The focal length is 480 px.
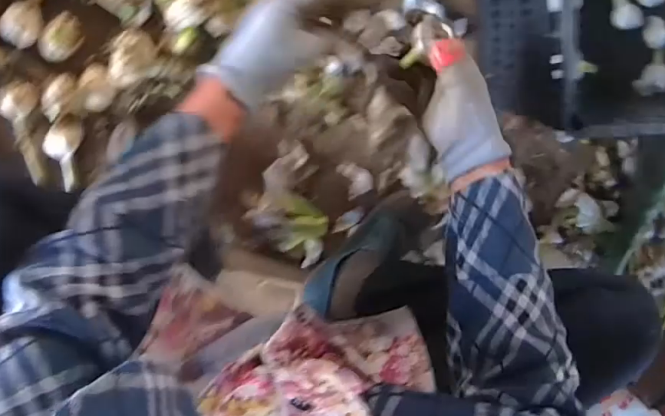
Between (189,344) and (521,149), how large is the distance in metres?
0.59

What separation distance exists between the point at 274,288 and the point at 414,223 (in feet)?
0.78

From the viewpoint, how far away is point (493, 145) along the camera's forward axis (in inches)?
15.55

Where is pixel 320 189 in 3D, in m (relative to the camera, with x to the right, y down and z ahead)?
(-0.017, -0.027, 0.681)

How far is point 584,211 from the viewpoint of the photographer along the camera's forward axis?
0.76 metres

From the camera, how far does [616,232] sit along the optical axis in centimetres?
75.2

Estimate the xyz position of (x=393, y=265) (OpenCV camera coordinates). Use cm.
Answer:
(8.6, 8.0, 65.8)

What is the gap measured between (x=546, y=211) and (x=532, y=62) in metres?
0.34

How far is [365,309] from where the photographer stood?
63.0cm

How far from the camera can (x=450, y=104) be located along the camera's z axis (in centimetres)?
39.5

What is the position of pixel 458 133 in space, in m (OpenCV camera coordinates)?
(0.111, -0.060, 0.401)

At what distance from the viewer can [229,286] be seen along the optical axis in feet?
2.25

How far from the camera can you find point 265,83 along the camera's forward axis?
1.139 ft

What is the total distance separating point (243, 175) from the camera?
668 mm

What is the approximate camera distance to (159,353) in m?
0.39

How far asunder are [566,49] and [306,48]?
29.3 cm
